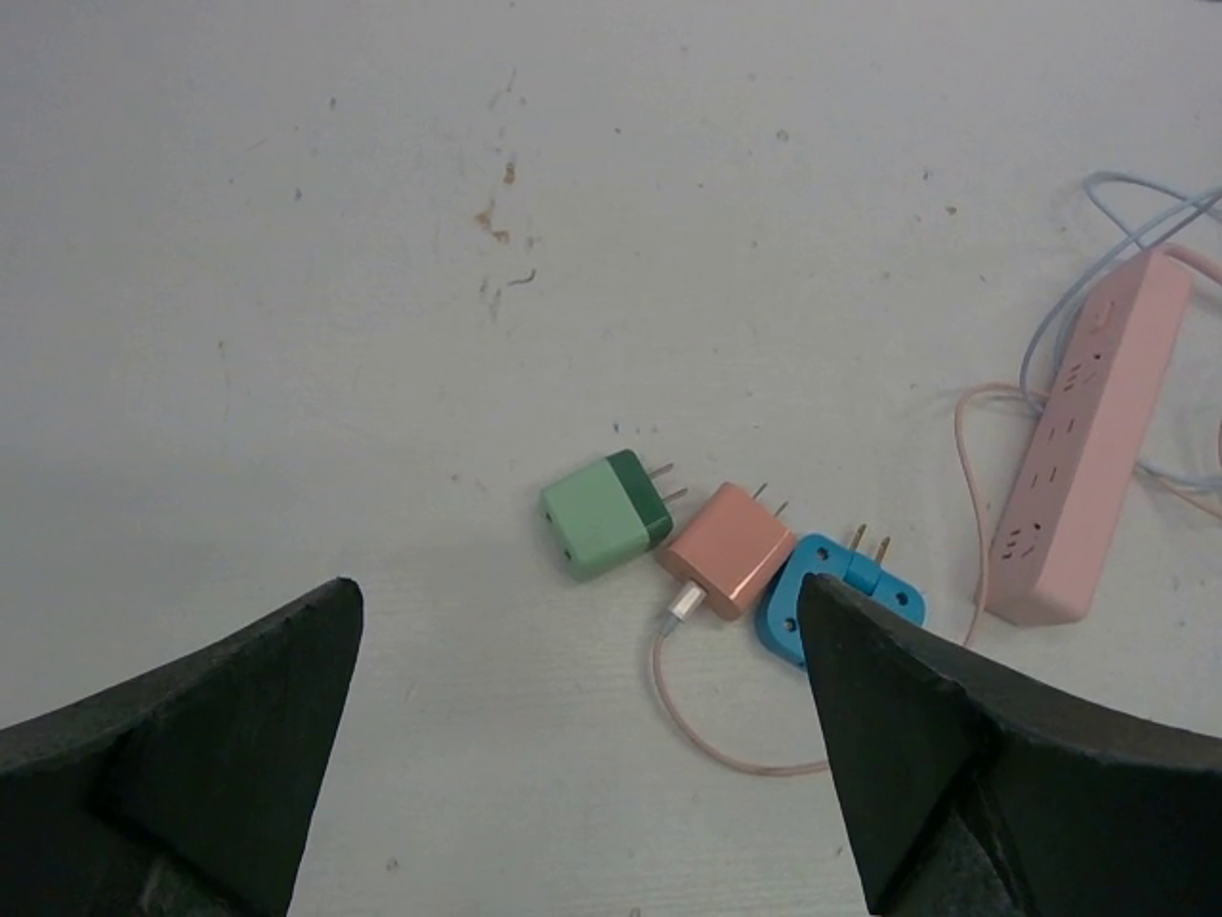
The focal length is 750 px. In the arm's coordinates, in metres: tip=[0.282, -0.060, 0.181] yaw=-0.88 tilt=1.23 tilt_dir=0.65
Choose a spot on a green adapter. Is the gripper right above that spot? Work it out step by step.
Green adapter: at (604, 511)
Spot straight below the gripper: (546, 678)
Gap right in the image ~ 0.020 m
Gap up in the image ~ 0.064 m
Image right, in the arm's axes = (cos(yaw), sin(yaw)) = (cos(-0.88), sin(-0.88)) = (0.637, -0.771)
Image up, in the arm's axes = (-sin(yaw), cos(yaw)) = (0.771, 0.637)
Move = gap right * image right + gap up * image up = 0.020 * (0.637, -0.771) + 0.064 * (0.771, 0.637) = (0.062, 0.025) m
Target = tip + move = (0.282, -0.060) + (0.062, 0.025) = (0.344, -0.035) m
Length of the move = sqrt(0.062**2 + 0.025**2) = 0.067 m
Lined up (within 0.02 m)? 0.067 >= 0.02, so no
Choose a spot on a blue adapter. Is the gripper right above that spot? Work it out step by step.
Blue adapter: at (816, 554)
Spot straight below the gripper: (546, 678)
Gap right in the image ~ 0.114 m
Gap up in the image ~ 0.052 m
Image right, in the arm's axes = (cos(yaw), sin(yaw)) = (cos(-0.88), sin(-0.88)) = (0.637, -0.771)
Image up, in the arm's axes = (-sin(yaw), cos(yaw)) = (0.771, 0.637)
Move = gap right * image right + gap up * image up = 0.114 * (0.637, -0.771) + 0.052 * (0.771, 0.637) = (0.113, -0.055) m
Target = tip + move = (0.282, -0.060) + (0.113, -0.055) = (0.395, -0.115) m
Length of the move = sqrt(0.113**2 + (-0.055)**2) = 0.126 m
Lined up (within 0.02 m)? 0.126 >= 0.02, so no
